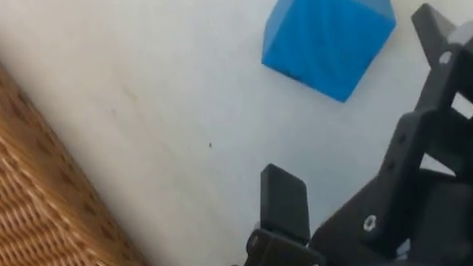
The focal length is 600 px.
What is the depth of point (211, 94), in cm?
36.3
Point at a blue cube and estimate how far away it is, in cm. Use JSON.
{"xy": [330, 22], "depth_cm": 28.4}
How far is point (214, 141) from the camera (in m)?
0.384
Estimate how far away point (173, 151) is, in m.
0.389
